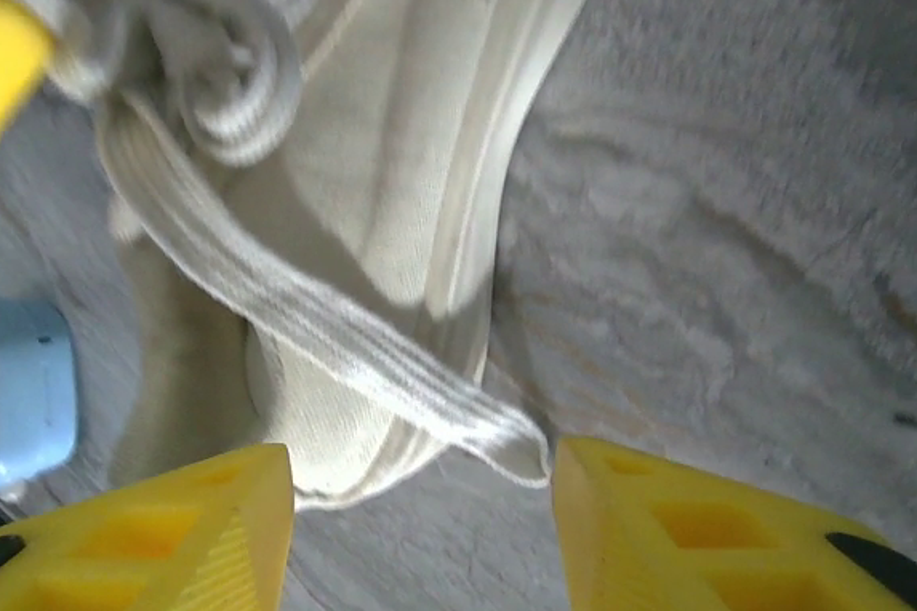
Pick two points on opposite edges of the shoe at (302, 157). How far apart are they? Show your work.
Actual size ~ 9.9 cm
Opposite edges: (97, 128), (503, 186)
Size in pixels = sqrt((503 - 97)**2 + (186 - 128)**2) = 410 px
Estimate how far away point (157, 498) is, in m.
0.073
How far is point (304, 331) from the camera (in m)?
0.129
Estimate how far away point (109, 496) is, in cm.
7.4
